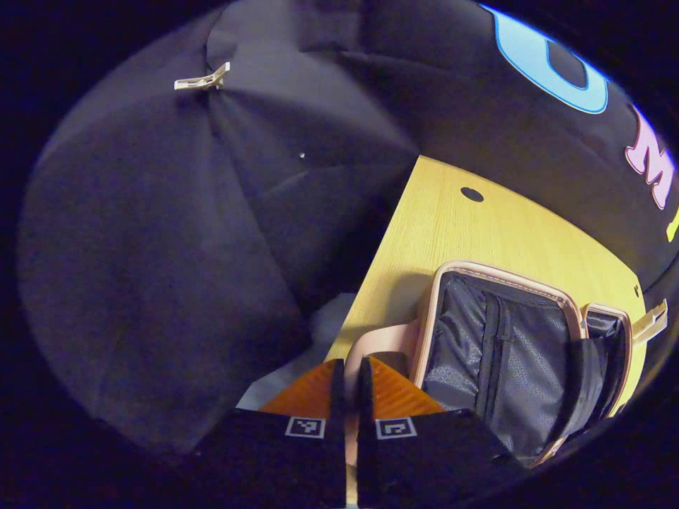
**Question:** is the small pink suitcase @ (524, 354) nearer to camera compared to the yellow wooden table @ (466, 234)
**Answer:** Yep

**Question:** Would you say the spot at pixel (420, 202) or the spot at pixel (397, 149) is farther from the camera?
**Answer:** The spot at pixel (397, 149)

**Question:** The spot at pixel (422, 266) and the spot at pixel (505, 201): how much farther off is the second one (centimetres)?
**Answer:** 12.5 cm

